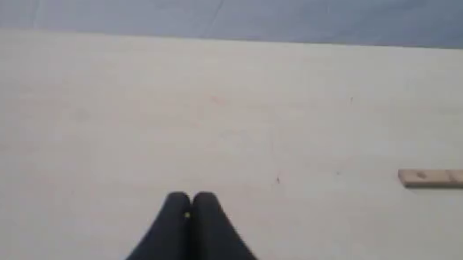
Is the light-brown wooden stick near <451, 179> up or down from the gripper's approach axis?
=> down
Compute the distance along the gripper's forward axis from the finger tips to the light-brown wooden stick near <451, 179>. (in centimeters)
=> 25.8 cm
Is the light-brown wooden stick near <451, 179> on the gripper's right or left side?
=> right
